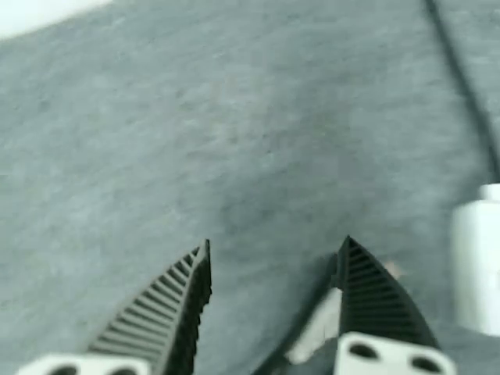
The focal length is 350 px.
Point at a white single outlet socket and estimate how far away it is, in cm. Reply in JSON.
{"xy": [476, 266], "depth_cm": 13.0}
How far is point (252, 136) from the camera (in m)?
0.174
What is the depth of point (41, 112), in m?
0.191
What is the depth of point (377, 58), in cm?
17.7
